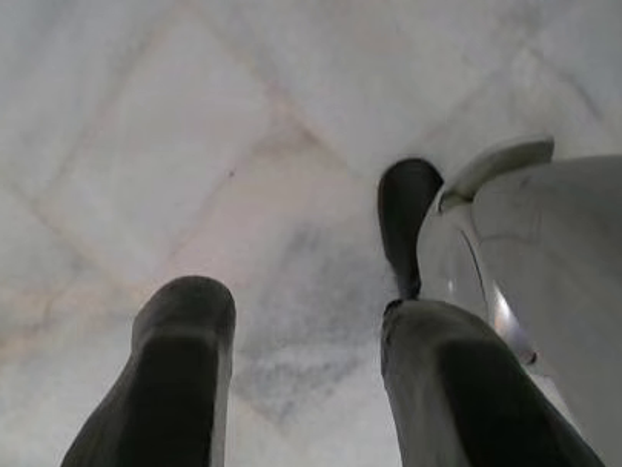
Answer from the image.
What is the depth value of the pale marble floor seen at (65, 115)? approximately 0.635m
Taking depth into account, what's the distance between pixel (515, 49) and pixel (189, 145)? approximately 0.332m
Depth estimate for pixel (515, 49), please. approximately 0.629m
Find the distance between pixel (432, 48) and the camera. approximately 0.628m
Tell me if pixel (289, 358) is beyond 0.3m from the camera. yes
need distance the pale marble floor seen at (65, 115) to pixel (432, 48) approximately 0.377m
